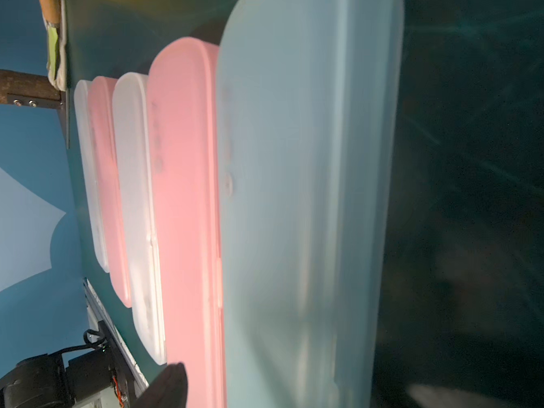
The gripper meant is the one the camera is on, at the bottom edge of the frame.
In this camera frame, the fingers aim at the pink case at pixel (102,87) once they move up.
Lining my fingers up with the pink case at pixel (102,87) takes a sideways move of 15 cm left.
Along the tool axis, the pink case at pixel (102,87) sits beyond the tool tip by 21 cm.
